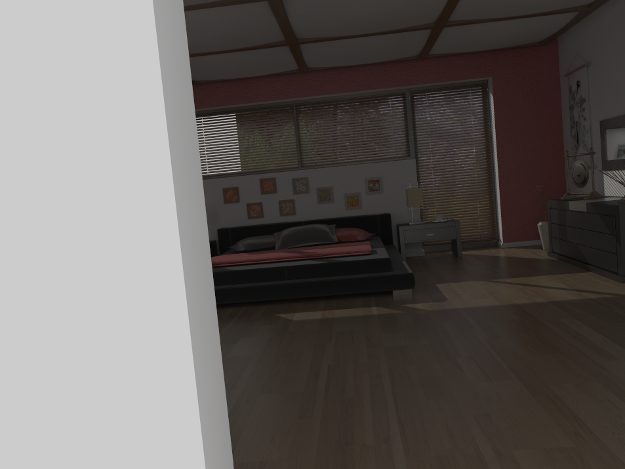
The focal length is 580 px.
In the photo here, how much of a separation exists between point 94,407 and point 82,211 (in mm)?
356

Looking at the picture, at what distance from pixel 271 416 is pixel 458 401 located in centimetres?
80

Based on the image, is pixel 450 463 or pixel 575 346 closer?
pixel 450 463

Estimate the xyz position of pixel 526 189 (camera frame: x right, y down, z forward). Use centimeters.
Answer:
(263, -55, 720)

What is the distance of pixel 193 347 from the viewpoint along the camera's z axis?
1034 mm

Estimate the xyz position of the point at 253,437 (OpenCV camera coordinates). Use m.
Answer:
(-0.23, 0.81, 2.31)

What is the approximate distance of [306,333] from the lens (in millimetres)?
3889

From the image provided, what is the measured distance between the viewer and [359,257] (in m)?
5.19

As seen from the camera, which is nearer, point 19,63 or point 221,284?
point 19,63

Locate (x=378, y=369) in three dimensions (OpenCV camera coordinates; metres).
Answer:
(0.34, 0.70, 3.00)

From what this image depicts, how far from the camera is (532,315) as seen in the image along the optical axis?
3.83m

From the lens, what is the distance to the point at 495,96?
281 inches

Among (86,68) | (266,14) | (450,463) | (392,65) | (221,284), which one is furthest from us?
(392,65)

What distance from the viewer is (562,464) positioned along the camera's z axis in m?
1.89

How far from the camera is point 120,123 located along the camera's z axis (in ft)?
3.28

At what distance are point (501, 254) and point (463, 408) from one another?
4.58 meters

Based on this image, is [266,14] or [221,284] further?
[221,284]

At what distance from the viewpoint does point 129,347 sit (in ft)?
3.40

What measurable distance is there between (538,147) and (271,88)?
11.1 ft

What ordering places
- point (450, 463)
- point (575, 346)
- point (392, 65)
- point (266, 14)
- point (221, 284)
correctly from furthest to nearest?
1. point (392, 65)
2. point (221, 284)
3. point (266, 14)
4. point (575, 346)
5. point (450, 463)

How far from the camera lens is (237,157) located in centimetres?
758

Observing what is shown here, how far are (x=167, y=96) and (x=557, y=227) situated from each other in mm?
5652

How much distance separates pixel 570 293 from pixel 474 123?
3508 mm
